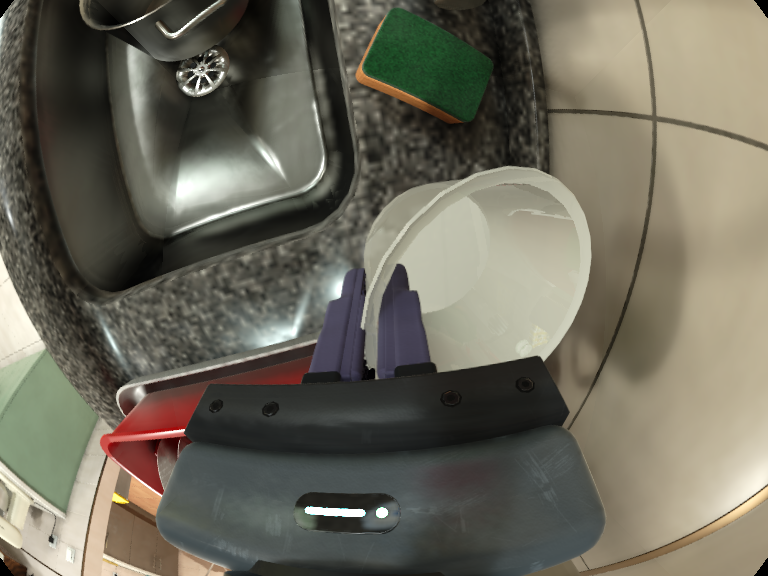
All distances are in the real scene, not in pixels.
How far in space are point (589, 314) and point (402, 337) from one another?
22.0 cm

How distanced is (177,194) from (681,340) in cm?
58.1

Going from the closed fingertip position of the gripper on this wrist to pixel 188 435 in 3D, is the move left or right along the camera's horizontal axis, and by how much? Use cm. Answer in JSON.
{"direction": "left", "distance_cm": 4.8}

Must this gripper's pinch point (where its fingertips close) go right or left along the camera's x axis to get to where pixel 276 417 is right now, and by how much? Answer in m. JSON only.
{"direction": "left", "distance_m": 0.023}

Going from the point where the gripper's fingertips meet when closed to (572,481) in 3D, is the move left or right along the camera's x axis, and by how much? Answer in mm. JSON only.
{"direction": "right", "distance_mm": 36}

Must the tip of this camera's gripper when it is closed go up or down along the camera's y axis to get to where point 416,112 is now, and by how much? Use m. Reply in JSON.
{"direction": "up", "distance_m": 0.146}

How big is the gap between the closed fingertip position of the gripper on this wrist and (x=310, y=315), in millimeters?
130

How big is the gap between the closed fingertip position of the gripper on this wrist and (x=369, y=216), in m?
0.10

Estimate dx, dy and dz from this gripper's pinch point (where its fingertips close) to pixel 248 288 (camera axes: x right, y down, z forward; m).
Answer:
(-0.118, 0.000, 0.079)

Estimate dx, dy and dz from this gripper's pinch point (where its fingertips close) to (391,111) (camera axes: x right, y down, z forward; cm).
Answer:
(0.9, -14.3, 4.4)

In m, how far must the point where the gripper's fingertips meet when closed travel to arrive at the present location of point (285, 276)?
0.12

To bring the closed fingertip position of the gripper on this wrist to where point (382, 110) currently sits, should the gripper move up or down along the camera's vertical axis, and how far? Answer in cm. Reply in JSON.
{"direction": "up", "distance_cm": 14.2}

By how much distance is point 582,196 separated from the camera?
7.42 inches

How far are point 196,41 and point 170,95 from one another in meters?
0.10

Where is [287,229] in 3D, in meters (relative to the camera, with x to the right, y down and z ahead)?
(-0.096, -0.058, 0.267)

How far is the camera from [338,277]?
0.829 feet

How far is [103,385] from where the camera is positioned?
0.724 feet

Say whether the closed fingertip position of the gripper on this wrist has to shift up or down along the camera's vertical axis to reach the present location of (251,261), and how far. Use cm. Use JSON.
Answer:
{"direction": "up", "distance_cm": 2.3}

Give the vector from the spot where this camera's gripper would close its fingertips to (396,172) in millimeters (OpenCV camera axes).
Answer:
(13, -97, 70)

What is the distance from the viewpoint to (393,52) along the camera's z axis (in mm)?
149
